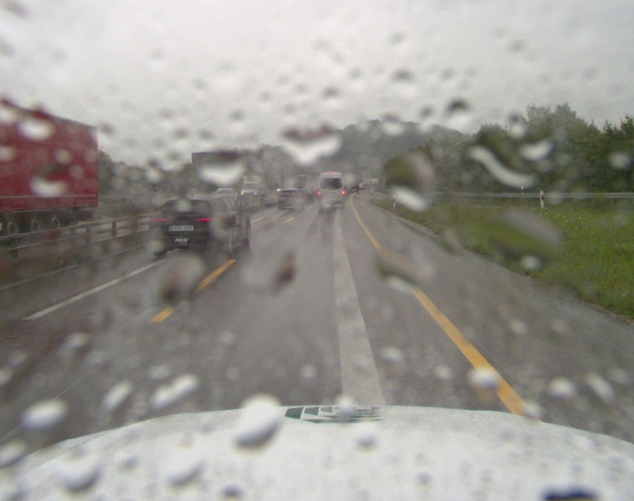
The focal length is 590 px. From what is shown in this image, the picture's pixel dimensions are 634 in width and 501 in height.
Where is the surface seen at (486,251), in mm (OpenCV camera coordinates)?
(3860, -29, 13256)

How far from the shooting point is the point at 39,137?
1807 centimetres

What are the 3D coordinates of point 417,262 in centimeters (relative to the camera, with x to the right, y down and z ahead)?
(206, 20, 1185)

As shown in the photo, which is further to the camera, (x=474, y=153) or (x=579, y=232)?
(x=474, y=153)

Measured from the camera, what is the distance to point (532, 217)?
883 inches

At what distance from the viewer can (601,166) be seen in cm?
4236

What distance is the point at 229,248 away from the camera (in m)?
12.6

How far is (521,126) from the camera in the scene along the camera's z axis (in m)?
53.5

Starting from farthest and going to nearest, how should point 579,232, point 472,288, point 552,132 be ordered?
point 552,132 → point 579,232 → point 472,288

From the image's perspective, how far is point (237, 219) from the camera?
12.6m

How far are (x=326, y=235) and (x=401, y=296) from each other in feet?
111

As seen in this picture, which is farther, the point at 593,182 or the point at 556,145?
the point at 556,145

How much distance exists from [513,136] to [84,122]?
44123mm

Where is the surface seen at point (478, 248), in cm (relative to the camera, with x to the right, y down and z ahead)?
(392, -9, 1411)

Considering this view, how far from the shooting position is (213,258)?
12.6 metres

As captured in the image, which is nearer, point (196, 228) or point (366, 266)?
point (366, 266)

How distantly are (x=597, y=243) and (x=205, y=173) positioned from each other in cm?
973

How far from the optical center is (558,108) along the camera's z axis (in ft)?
173

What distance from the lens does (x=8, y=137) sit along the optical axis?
53.8ft

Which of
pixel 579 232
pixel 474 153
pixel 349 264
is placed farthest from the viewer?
pixel 474 153

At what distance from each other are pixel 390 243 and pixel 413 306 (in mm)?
8694

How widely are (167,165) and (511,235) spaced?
34.3ft

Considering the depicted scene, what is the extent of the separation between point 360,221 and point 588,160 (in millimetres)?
25861
